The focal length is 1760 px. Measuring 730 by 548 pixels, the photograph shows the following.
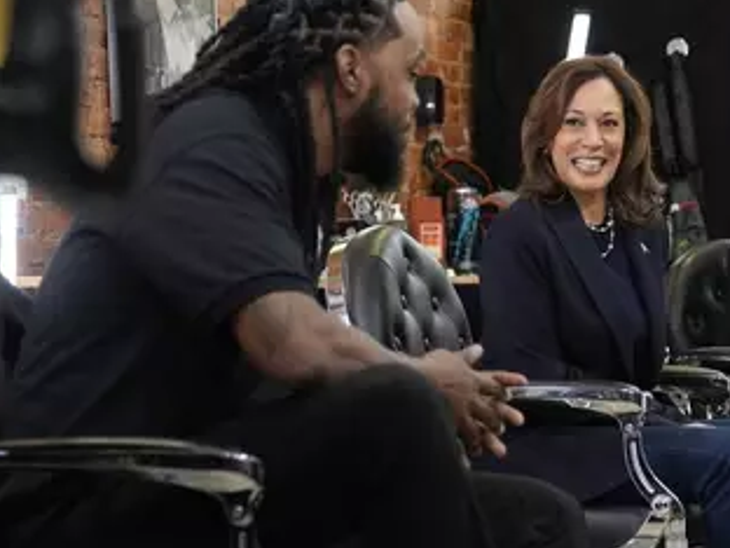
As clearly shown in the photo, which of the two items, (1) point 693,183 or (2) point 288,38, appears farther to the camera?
(1) point 693,183

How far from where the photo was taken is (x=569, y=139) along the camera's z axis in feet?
10.1

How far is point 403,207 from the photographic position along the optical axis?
529 centimetres

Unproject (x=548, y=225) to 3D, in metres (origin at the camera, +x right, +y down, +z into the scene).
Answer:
(0.31, -0.08, 2.96)

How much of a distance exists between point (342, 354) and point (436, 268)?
1.14 metres

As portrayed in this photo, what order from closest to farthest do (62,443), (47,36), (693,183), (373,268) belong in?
1. (47,36)
2. (62,443)
3. (373,268)
4. (693,183)

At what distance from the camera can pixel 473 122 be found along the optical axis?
19.6 ft

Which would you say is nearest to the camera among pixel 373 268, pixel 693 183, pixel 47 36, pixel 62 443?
pixel 47 36

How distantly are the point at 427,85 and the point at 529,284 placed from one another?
272cm

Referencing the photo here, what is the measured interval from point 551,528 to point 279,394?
37 cm

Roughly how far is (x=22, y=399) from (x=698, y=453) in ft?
4.15

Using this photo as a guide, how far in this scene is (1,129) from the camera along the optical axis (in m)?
0.76

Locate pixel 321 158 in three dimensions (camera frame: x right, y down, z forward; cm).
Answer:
(-5, -13, 197)

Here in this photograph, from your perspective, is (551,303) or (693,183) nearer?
(551,303)

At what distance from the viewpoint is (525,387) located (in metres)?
2.64

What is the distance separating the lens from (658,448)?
2.74m

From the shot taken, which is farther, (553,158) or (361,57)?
(553,158)

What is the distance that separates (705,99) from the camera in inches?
225

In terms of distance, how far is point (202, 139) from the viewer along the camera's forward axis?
1.80 metres

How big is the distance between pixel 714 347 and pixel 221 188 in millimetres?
2082

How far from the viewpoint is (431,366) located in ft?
6.43

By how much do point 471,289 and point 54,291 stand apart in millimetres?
3032

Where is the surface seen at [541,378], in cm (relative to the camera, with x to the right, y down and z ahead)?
(28, 17, 283)
